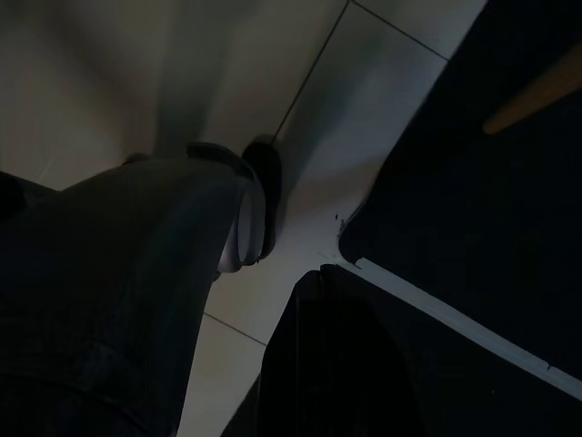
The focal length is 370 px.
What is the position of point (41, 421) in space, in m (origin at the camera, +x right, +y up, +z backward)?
(-0.049, -0.041, -0.073)

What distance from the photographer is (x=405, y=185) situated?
0.578 meters

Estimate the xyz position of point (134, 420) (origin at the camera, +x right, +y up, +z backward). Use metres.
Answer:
(-0.033, -0.044, -0.078)

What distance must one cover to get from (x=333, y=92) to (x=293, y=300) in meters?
0.526

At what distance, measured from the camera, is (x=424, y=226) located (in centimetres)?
58.4

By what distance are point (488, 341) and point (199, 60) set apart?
64.8cm

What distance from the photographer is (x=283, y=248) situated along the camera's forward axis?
617mm

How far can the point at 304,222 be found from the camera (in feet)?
1.986

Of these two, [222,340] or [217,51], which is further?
[222,340]

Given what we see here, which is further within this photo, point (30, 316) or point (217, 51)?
point (217, 51)

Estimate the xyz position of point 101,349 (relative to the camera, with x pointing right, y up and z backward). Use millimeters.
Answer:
(-40, -28, -77)

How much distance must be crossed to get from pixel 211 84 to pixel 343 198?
273 mm

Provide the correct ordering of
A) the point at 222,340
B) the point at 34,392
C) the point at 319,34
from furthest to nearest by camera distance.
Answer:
the point at 222,340, the point at 319,34, the point at 34,392

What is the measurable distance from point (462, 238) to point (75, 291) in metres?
0.592

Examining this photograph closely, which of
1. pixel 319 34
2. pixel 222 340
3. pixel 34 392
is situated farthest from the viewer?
pixel 222 340

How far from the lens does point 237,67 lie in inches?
22.31

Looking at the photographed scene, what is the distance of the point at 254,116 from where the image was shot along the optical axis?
58.0 cm

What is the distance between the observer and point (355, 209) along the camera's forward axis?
0.592 m

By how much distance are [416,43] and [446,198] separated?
239 millimetres

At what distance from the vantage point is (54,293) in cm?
8.3

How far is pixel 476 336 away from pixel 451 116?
14.08 inches

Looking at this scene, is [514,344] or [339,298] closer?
[339,298]

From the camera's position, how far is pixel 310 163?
587 mm
